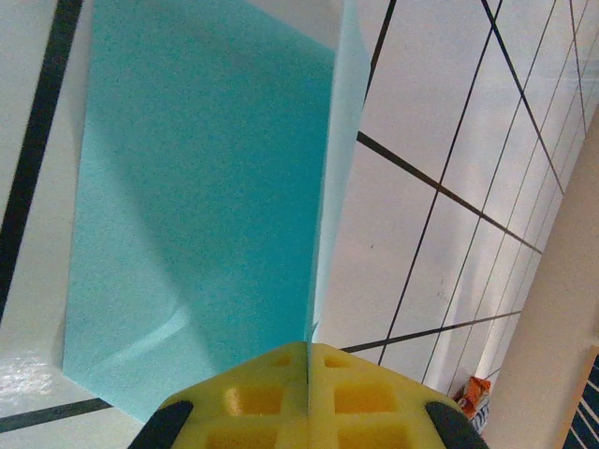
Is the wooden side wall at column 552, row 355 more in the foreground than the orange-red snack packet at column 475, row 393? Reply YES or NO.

NO

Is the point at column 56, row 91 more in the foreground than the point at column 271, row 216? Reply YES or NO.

YES

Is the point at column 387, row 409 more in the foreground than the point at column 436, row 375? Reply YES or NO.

YES

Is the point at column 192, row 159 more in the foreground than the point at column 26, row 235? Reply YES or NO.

NO

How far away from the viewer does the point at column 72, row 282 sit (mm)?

86

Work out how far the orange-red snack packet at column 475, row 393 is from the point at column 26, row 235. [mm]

476

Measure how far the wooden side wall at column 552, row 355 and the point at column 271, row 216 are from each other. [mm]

697

